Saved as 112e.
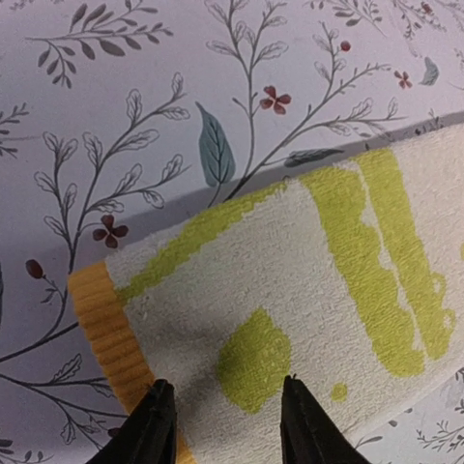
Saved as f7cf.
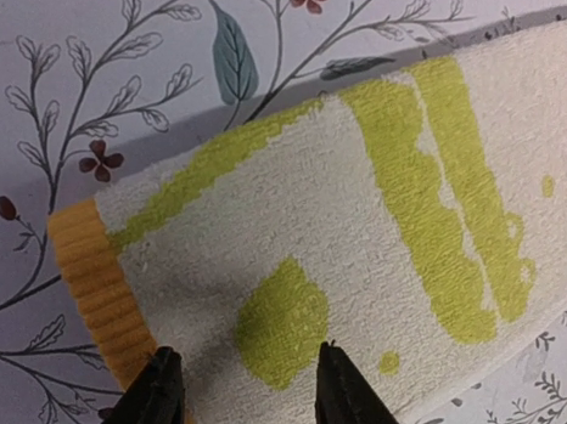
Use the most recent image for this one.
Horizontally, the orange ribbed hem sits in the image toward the left.
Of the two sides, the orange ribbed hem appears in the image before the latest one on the left.
